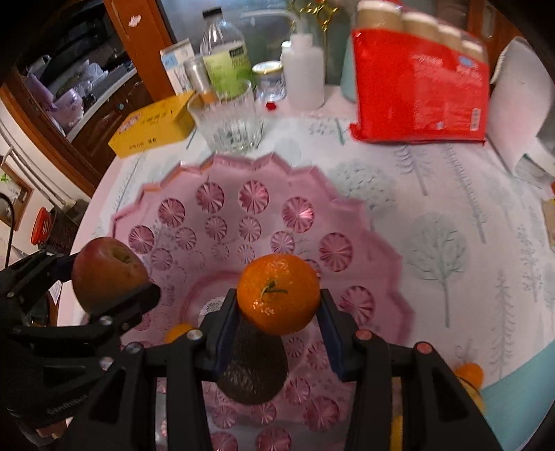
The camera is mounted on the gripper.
Q1. At what distance from the camera does pixel x=111, y=265 appear?
A1. 9.9 cm

Q2. Report the depth value at the orange at x=279, y=293.
A2. 9.5 cm

Q3. From the orange at x=279, y=293, how far is pixel x=215, y=175?
A3. 13.2 cm

Q4. Please tell me the depth of pixel x=215, y=175 as seen from the camera.
A4. 18.1 cm

Q5. Measure pixel x=422, y=221 to pixel x=350, y=229, straight line.
A5. 12.5 cm

Q6. Is pixel x=350, y=229 nearer to the camera than pixel x=290, y=323, or the other way round?
A6. Pixel x=290, y=323

